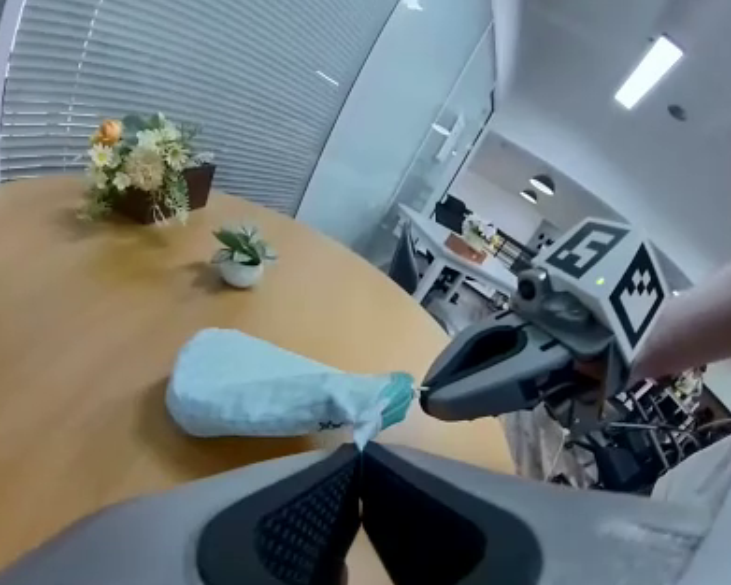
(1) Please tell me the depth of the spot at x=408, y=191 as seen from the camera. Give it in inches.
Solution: approx. 101.3 inches
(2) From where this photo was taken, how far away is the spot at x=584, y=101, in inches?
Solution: approx. 117.0 inches
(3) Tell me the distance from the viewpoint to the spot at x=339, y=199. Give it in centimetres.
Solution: approx. 160.4 centimetres
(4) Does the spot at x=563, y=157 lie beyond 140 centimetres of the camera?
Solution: yes
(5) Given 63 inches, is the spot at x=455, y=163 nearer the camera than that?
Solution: no
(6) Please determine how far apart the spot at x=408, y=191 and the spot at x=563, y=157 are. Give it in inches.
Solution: approx. 112.6 inches
